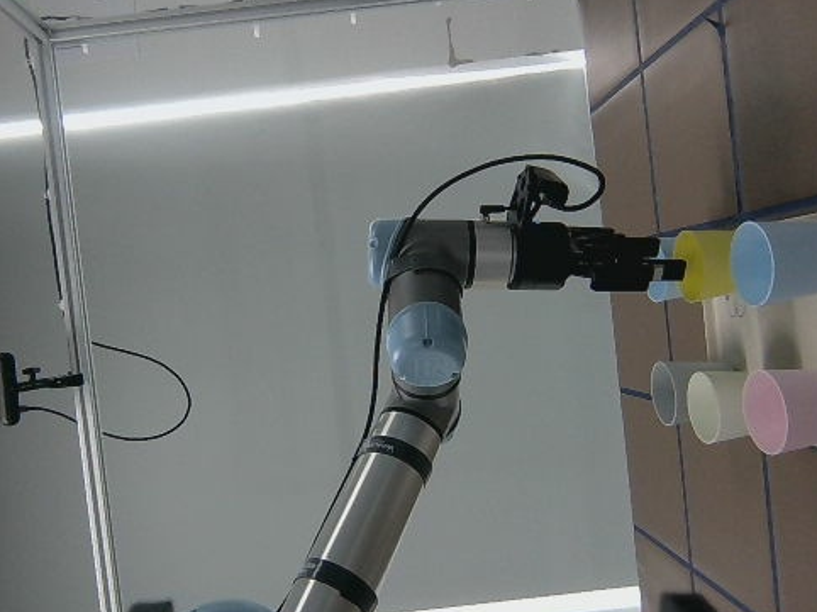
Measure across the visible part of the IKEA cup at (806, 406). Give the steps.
True size ≈ 6.6 cm
Edges: (806, 370), (806, 446)
Apparent size = 446 - 370 = 76 px
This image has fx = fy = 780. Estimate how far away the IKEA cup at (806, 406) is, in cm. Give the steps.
Depth = focal length × true size / apparent size = 780 × 6.6 / 76 = 67.7 cm
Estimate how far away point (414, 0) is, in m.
1.353
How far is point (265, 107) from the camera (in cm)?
221.0
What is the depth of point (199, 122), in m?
2.223
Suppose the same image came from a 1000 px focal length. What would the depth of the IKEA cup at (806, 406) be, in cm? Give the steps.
Depth = focal length × true size / apparent size = 1000 × 6.6 / 76 = 86.8 cm
